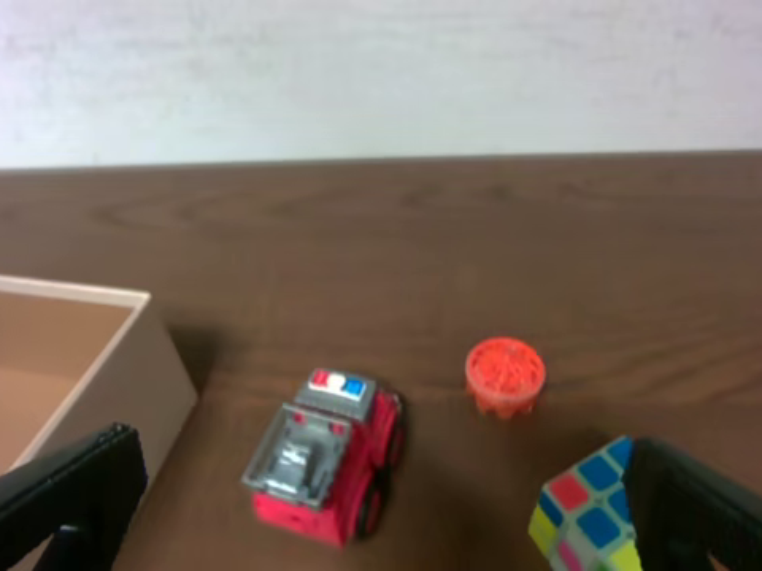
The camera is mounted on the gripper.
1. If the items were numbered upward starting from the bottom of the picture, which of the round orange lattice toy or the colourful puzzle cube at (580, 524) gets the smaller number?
the colourful puzzle cube
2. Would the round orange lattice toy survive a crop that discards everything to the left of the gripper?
yes
